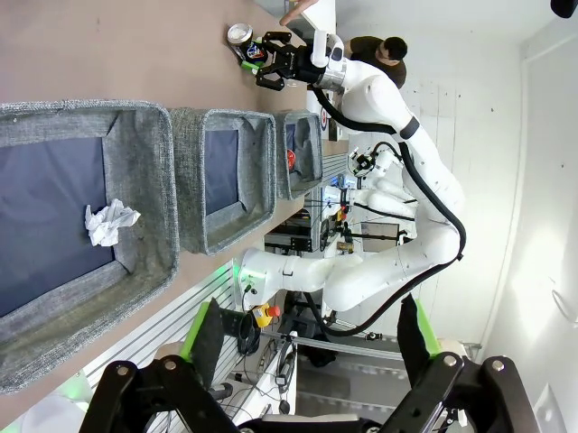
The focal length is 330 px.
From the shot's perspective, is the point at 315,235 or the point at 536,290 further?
the point at 536,290

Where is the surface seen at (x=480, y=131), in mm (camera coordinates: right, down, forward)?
(2005, -948, 2968)

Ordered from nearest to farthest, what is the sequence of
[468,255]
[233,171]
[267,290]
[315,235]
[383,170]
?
[233,171]
[267,290]
[383,170]
[315,235]
[468,255]

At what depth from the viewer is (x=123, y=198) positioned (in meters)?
0.386

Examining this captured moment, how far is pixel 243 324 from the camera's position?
0.953 m

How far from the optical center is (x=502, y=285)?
313.9 centimetres

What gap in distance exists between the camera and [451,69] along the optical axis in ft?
9.584

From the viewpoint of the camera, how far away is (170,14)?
417 millimetres

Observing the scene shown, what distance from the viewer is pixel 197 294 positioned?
0.841 metres

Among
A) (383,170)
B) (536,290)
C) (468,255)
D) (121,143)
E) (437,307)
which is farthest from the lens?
(437,307)

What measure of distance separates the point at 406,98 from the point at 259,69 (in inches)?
119.08

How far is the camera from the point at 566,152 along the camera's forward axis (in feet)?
6.421

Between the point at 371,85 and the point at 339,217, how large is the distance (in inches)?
67.82

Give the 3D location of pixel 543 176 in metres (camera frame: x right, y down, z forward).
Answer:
(2.346, -0.416, 2.387)

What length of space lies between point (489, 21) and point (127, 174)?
11.237ft

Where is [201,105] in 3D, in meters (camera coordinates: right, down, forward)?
(-0.157, -0.206, 0.542)

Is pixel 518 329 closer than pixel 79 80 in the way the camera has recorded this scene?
No

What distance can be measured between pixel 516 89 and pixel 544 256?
1759 mm

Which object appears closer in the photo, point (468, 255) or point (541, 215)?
point (541, 215)

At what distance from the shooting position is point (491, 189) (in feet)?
10.029

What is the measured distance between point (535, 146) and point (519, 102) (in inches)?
21.72

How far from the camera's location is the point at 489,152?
2982 millimetres

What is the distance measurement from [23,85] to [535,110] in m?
3.634
